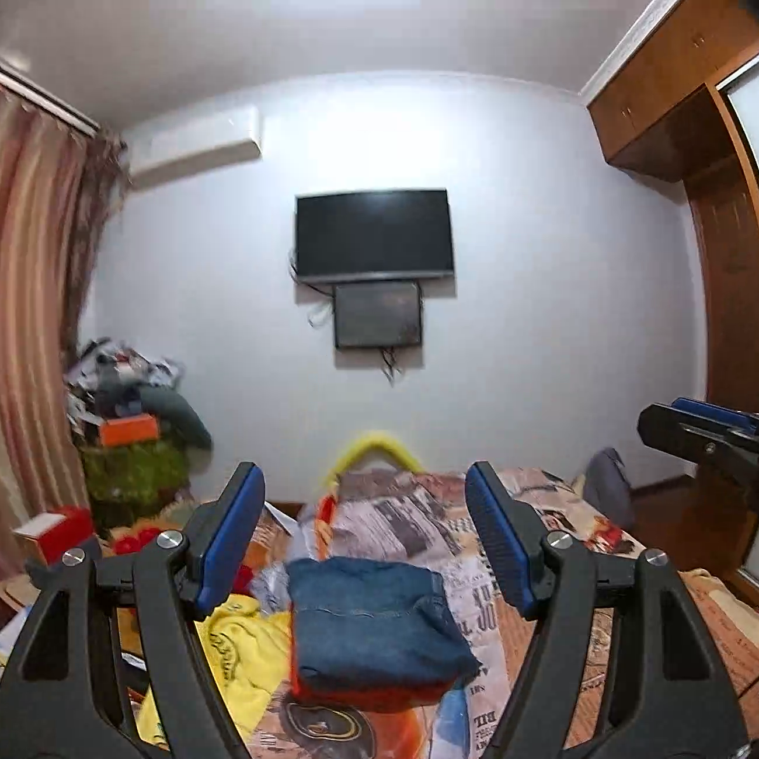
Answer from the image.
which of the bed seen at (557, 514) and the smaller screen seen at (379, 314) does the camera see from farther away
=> The smaller screen.
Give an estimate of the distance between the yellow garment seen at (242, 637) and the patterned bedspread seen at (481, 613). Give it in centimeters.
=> 38.4cm.
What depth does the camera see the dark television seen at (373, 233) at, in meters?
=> 1.545m.
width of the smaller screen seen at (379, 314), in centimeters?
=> 39.4cm.
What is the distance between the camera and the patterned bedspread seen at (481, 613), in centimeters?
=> 47.6cm.
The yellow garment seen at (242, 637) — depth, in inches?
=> 16.5in.
